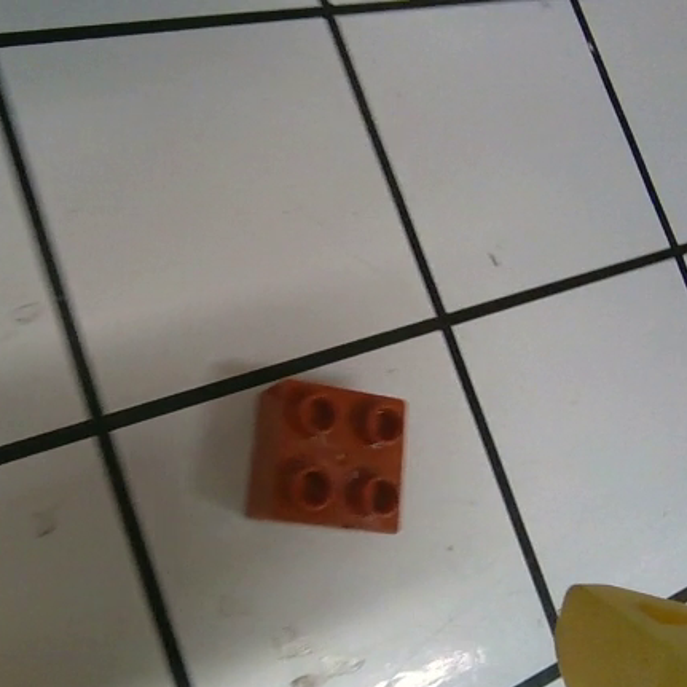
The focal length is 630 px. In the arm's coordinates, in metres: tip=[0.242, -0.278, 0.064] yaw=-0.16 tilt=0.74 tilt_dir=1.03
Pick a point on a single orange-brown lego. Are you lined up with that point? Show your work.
Single orange-brown lego: pixel (325, 456)
Spot straight below the gripper: (183, 584)
Offset right in the image: about 0.027 m
Offset up in the image: about 0.029 m
Image right, in the arm's axes = (cos(yaw), sin(yaw)) = (cos(-0.16), sin(-0.16)) = (0.987, -0.159)
Image up, in the arm's axes = (-sin(yaw), cos(yaw)) = (0.159, 0.987)
Move = offset right * image right + offset up * image up = 0.027 * (0.987, -0.159) + 0.029 * (0.159, 0.987) = (0.031, 0.024) m
Goal = tip + move = (0.242, -0.278) + (0.031, 0.024) = (0.273, -0.254) m
Length of the move = sqrt(0.031^2 + 0.024^2) = 0.039 m
Lined up (within 0.02 m)? 0.039 >= 0.02, so no
